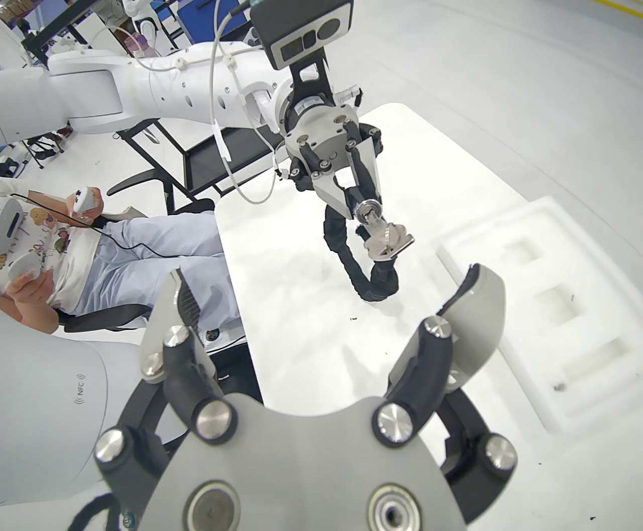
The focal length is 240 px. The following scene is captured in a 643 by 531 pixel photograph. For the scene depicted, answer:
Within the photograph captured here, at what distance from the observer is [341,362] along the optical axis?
0.417 meters

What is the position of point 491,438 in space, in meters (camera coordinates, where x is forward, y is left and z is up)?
(0.066, -0.053, -0.054)

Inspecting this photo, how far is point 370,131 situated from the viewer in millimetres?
216

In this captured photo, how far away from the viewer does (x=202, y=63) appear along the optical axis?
29.4 cm

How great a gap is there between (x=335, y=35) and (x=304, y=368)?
452 mm

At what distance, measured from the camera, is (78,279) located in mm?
645

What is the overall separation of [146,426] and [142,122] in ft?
3.545

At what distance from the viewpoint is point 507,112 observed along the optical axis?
1271 mm

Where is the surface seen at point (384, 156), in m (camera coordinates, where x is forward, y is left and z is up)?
(0.588, -0.173, 0.244)

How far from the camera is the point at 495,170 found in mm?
1140

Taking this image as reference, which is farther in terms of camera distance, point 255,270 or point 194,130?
point 194,130

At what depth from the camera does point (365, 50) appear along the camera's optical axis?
1984mm

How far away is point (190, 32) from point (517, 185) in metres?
2.135

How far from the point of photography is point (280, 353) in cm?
45.6

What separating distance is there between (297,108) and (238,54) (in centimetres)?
12.3

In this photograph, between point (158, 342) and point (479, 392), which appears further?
point (479, 392)

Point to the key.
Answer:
(388,241)

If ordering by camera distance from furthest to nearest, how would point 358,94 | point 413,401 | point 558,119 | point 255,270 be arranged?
point 558,119
point 255,270
point 358,94
point 413,401
